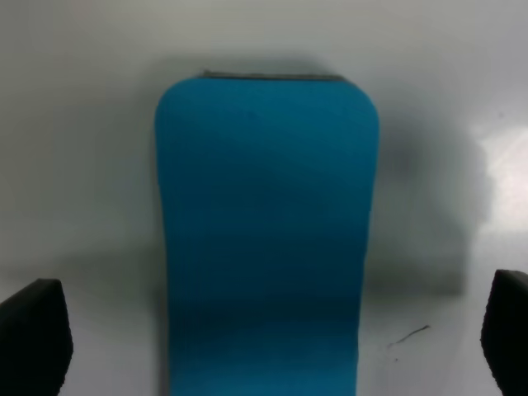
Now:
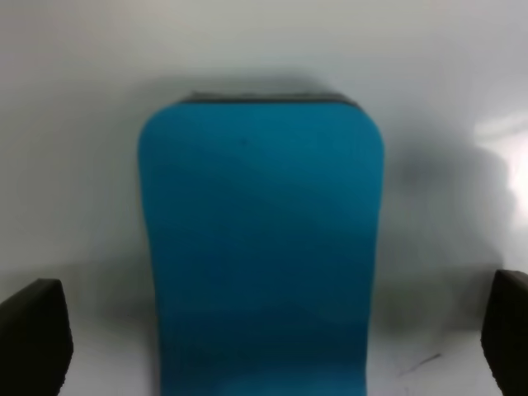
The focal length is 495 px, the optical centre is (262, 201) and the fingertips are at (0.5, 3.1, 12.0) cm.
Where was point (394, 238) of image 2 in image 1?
[383, 224]
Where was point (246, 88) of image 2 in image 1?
[253, 68]
